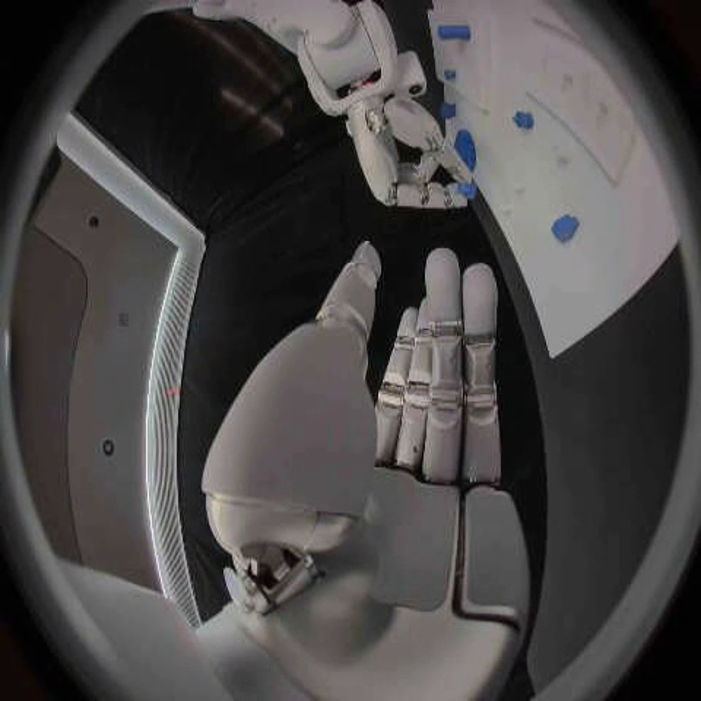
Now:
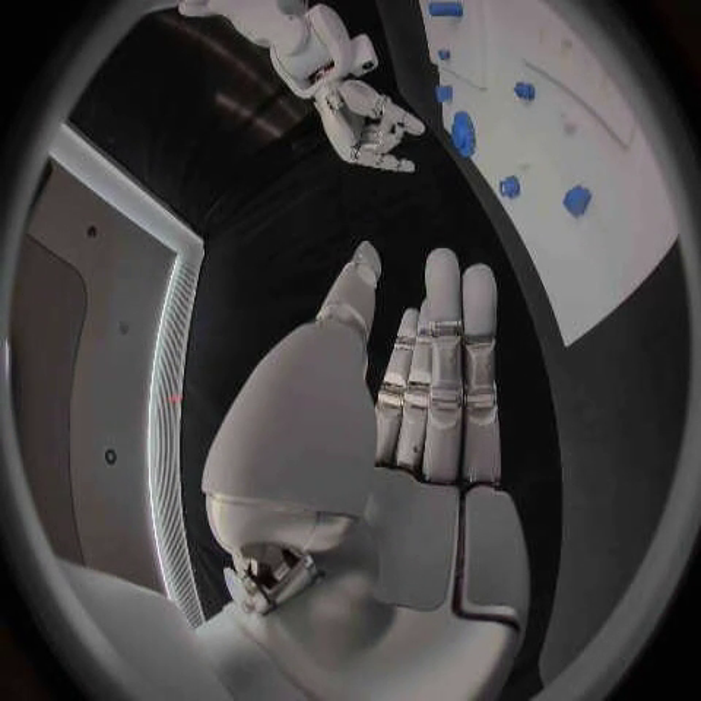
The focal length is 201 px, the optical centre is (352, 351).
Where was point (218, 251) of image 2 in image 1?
[219, 248]
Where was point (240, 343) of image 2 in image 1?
[240, 341]
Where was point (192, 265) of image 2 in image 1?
[193, 260]
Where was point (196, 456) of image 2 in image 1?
[194, 454]
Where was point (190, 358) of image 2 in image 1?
[189, 354]
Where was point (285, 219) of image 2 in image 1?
[287, 220]
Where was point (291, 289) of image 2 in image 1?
[292, 290]
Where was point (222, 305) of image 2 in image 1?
[223, 303]
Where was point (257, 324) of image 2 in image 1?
[258, 323]
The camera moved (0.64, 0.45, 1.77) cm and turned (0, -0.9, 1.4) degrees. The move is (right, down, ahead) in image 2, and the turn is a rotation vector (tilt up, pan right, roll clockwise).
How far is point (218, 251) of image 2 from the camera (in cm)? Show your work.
In image 1: (219, 248)
Lens distortion: too large to triangulate
Estimated depth ≈ 107.4 cm
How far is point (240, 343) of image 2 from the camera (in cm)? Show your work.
In image 1: (240, 341)
Lens distortion: too large to triangulate
Estimated depth ≈ 79.6 cm
